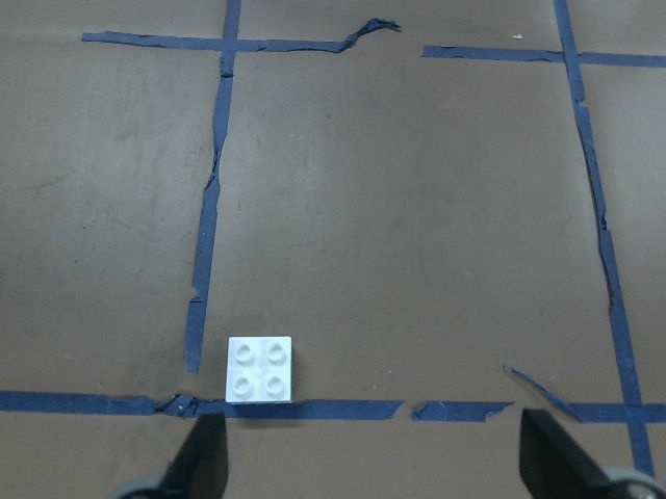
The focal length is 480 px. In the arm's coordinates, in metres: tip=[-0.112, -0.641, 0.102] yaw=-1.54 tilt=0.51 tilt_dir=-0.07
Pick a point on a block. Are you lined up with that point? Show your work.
Block: pixel (257, 359)
Going straight down, the gripper lands at: (350, 433)
Gap right in the image ≈ -0.047 m
Gap up in the image ≈ 0.034 m
Image right, in the arm's axes = (cos(yaw), sin(yaw)) = (cos(-1.54), sin(-1.54)) = (0.031, -1.000)
Image up, in the arm's axes = (-sin(yaw), cos(yaw)) = (1.000, 0.031)
Move = gap right × image right + gap up × image up = -0.047 × (0.031, -1.000) + 0.034 × (1.000, 0.031) = (0.033, 0.048) m
Goal = tip + move = (-0.112, -0.641) + (0.033, 0.048) = (-0.079, -0.593) m
Length of the move = √(0.033² + 0.048²) = 0.058 m
Lined up (within 0.02 m)? 0.058 ≥ 0.02, so no
